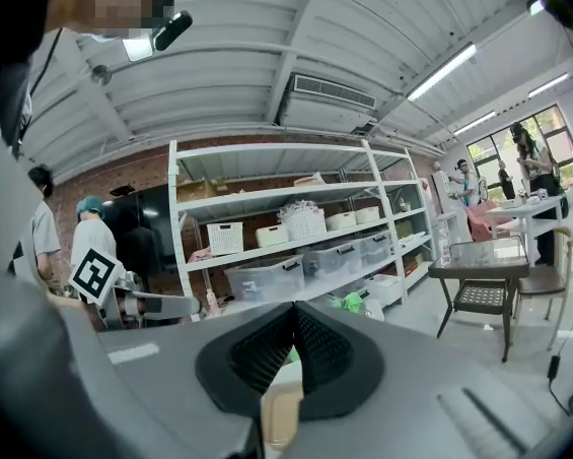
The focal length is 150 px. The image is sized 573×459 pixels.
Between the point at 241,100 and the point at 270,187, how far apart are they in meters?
1.209

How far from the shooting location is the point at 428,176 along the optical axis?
308.2cm

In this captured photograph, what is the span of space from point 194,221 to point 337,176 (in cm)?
192.8

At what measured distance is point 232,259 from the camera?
1014 millimetres

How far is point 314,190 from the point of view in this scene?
1.255 m

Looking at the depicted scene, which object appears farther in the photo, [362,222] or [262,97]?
[262,97]

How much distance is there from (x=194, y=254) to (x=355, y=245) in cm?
130.4

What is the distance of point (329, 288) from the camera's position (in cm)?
115.6

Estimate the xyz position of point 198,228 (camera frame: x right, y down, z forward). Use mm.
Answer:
(-905, -4, 1471)

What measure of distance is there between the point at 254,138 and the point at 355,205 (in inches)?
66.80

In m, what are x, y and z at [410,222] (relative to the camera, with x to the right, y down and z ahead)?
(1.849, -0.097, 1.909)

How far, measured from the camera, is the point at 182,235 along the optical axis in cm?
143.0

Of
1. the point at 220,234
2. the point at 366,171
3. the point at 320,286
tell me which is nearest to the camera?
the point at 220,234

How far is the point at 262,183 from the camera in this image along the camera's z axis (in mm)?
1796

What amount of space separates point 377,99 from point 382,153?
1142 mm

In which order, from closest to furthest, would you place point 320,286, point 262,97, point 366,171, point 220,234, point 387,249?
point 220,234 → point 320,286 → point 387,249 → point 262,97 → point 366,171

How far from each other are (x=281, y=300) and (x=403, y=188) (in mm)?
2417

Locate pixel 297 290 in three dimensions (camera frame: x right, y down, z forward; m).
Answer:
(0.086, 0.492, 1.180)

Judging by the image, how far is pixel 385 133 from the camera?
215.3 cm

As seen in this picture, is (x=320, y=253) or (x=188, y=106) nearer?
(x=320, y=253)

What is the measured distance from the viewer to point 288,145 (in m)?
1.250

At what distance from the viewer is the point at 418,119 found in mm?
2181
